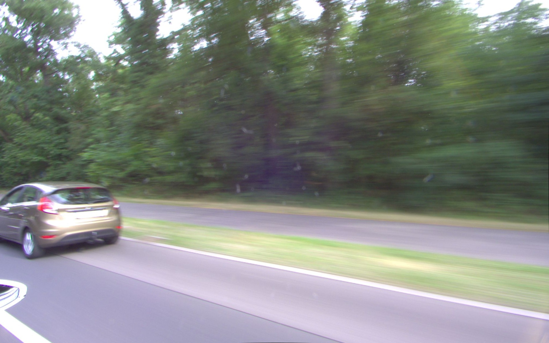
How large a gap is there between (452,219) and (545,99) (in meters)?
5.06

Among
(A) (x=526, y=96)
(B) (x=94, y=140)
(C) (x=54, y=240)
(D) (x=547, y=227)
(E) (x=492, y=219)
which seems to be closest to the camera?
(C) (x=54, y=240)

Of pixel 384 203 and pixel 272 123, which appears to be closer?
pixel 384 203

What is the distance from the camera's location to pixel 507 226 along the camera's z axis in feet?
25.1

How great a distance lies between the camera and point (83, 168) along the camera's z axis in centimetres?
2478

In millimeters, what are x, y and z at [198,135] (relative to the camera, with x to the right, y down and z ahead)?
(-4098, -2144, 15083)

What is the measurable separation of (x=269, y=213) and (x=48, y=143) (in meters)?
25.8

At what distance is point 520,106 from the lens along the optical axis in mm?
9344

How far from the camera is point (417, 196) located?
377 inches

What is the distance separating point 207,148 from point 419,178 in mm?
10318

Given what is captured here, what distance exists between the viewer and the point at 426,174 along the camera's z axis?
957 cm

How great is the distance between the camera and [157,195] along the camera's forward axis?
707 inches

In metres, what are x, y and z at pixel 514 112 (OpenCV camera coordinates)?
(8.23, -2.12, 9.64)

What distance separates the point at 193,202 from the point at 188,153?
276 centimetres

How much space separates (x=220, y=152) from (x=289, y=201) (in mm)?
4455

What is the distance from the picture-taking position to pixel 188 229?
26.7 ft

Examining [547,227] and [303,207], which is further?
[303,207]

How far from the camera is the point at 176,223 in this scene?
29.6 feet

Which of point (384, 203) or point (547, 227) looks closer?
point (547, 227)

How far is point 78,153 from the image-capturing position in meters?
25.4

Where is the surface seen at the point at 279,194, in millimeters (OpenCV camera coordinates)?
(204, 808, 13521)

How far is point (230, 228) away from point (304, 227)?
2.10 metres

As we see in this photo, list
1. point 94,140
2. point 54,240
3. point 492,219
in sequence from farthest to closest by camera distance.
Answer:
point 94,140 > point 492,219 > point 54,240
